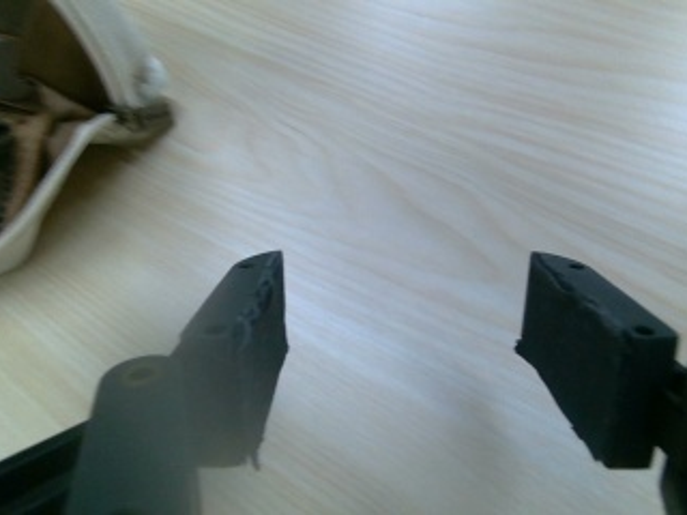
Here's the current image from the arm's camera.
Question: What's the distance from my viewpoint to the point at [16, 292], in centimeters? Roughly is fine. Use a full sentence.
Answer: Along the camera's viewing axis, the point at [16, 292] is 17 cm out.

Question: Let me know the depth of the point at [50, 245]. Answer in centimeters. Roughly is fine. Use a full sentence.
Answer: In camera coordinates, the point at [50, 245] has a depth of 18 cm.

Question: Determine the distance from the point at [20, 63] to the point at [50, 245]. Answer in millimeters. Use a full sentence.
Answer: The straight-line distance between the point at [20, 63] and the point at [50, 245] is 66 mm.

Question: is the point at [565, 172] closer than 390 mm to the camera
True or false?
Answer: True.

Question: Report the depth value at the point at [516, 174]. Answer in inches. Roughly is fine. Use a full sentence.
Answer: The point at [516, 174] is at a depth of 7 in.

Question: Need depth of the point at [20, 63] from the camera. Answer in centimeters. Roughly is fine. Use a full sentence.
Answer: The point at [20, 63] is at a depth of 15 cm.

